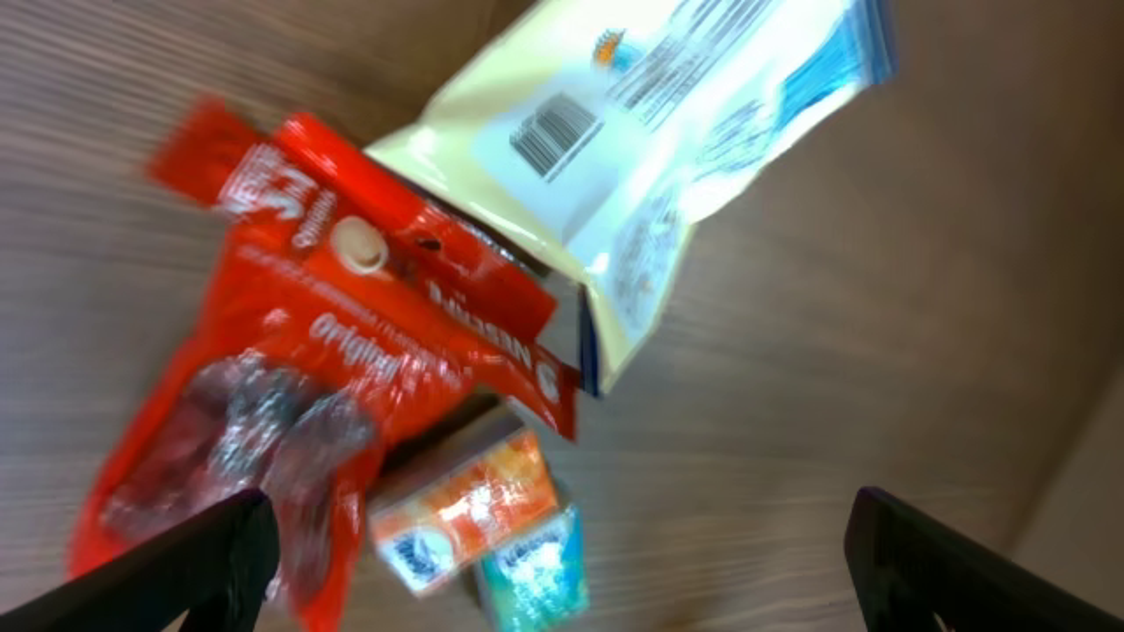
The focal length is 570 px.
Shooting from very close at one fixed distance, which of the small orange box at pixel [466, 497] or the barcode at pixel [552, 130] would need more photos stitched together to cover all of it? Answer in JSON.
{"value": "the small orange box"}

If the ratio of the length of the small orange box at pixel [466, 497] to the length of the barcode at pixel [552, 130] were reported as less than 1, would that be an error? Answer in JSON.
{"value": "yes"}

